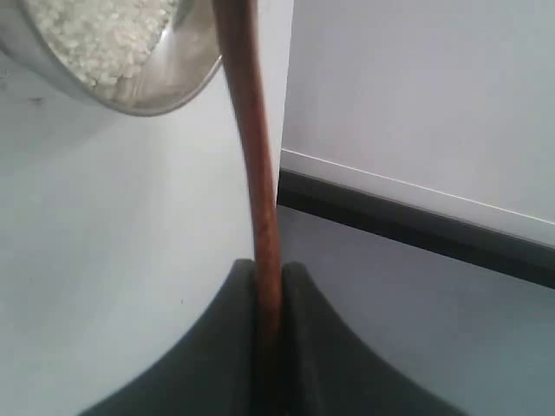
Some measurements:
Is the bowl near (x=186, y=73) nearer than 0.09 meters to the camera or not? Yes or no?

No.

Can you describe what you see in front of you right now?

A long, thin reddish-brown stick runs up from between my dark gripper fingers to the top of the view. At the upper left, on a white surface, is a shiny bowl holding small white pieces that look like rice. On the right are plain grey areas separated by a darker band with a pale edge.

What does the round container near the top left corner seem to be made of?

It seems to be made of shiny metal, probably steel.

